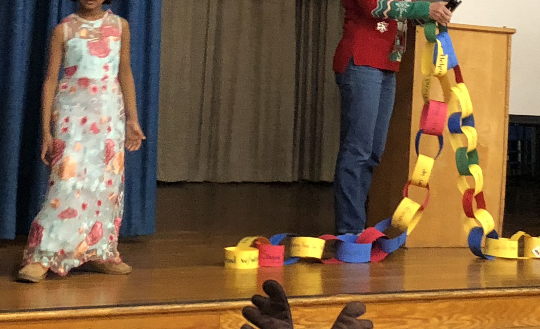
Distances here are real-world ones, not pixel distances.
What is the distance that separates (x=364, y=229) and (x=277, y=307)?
2.70 m

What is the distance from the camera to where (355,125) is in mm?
4127

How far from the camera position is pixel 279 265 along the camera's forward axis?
12.6 feet

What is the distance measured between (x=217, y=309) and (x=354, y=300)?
0.40 meters

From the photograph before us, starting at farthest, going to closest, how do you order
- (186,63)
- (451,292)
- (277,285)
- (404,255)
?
1. (186,63)
2. (404,255)
3. (451,292)
4. (277,285)

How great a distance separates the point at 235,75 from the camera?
7352 mm

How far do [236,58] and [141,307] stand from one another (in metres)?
4.47

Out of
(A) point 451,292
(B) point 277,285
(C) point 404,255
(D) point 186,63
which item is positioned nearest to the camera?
(B) point 277,285

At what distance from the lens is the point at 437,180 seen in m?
4.54

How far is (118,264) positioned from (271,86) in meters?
3.93

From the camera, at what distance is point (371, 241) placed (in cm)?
408

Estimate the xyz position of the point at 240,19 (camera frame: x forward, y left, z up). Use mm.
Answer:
(7332, 195, 941)

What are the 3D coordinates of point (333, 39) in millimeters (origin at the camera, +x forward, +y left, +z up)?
(7570, -425, 841)

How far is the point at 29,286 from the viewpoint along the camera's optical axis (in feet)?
10.8

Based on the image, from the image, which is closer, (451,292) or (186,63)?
(451,292)

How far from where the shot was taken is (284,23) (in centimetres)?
745

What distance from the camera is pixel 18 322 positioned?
2878 millimetres

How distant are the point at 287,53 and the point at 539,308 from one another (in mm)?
4142

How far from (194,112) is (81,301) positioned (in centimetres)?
425

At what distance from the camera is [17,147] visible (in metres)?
4.09

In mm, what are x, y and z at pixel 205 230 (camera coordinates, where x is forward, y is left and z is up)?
(4809, 268, -275)

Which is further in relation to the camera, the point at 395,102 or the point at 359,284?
the point at 395,102
